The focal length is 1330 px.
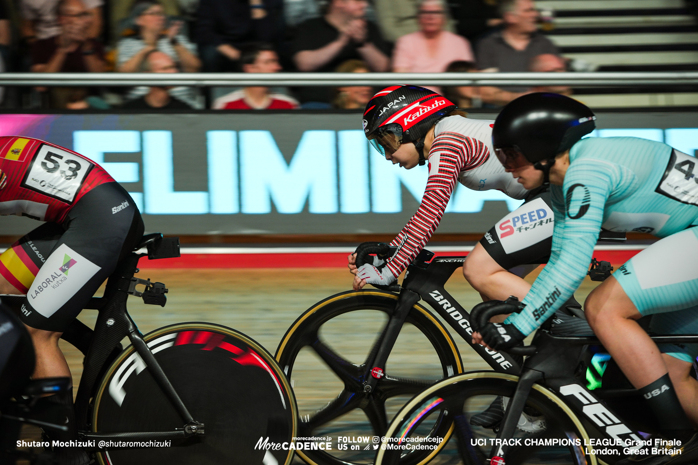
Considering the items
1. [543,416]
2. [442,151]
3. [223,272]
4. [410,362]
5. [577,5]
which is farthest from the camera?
[577,5]

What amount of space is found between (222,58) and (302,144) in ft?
5.88

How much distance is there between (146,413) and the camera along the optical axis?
16.4 ft

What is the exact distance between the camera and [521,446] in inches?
179

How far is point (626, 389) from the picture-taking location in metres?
5.04

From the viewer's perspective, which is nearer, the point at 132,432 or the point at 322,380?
the point at 132,432

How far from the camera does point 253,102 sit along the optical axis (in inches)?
515

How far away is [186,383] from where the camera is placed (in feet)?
16.4

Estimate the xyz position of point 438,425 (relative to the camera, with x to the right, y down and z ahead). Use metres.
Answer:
(0.34, 0.74, 5.07)

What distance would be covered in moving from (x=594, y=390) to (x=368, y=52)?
31.0ft

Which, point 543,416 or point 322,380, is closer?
point 543,416

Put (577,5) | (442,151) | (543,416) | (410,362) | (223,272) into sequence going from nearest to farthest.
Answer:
(543,416)
(442,151)
(410,362)
(223,272)
(577,5)

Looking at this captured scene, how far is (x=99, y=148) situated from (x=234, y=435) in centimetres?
822

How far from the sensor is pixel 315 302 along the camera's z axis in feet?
35.6

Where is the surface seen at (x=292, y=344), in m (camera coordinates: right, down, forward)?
(-0.25, 0.50, 5.94)

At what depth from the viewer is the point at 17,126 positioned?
12680mm

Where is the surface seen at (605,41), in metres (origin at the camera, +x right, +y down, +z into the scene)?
(3.60, -2.69, 18.69)

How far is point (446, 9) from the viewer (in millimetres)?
15211

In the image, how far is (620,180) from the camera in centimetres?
459

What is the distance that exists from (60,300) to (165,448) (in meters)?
0.67

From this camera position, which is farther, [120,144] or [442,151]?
[120,144]

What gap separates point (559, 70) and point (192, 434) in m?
9.53

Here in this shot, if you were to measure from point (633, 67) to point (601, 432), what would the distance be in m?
14.0
